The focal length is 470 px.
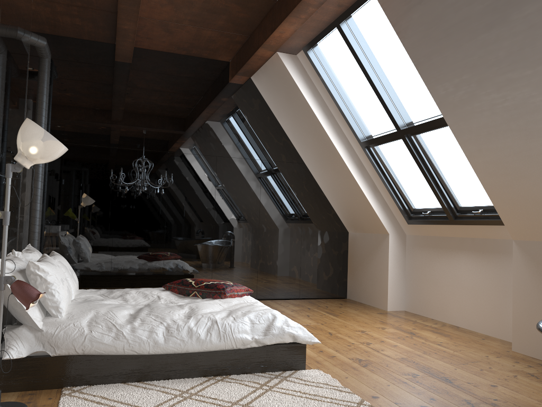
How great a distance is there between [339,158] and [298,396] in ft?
12.2

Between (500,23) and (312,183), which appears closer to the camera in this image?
(500,23)

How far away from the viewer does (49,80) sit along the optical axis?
5.71 metres

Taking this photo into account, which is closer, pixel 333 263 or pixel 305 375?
pixel 305 375

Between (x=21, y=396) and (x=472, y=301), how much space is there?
170 inches

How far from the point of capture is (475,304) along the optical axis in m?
5.04

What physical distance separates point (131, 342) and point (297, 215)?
4177 millimetres

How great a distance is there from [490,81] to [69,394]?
3543 mm

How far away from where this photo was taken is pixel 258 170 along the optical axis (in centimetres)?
675

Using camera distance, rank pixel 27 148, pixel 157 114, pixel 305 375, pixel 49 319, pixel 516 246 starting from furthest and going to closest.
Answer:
1. pixel 157 114
2. pixel 516 246
3. pixel 305 375
4. pixel 49 319
5. pixel 27 148

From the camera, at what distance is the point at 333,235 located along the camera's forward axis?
23.3 ft

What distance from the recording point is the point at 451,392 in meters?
3.07

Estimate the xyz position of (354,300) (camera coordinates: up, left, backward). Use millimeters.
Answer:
(-1426, -1239, -6931)

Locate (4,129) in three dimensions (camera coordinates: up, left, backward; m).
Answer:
(0.64, 2.28, -4.01)

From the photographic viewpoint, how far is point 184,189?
6399mm

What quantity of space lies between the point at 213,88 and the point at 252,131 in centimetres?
80

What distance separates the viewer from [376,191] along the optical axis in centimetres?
613

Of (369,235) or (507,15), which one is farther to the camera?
(369,235)

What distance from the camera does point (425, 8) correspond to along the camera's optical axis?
3563 mm

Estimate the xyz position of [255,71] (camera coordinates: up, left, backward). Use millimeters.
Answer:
(1728, 205, -6165)

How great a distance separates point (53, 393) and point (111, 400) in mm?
401

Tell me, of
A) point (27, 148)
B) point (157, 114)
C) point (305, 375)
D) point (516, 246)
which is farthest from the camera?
point (157, 114)

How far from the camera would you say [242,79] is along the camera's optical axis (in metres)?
6.52
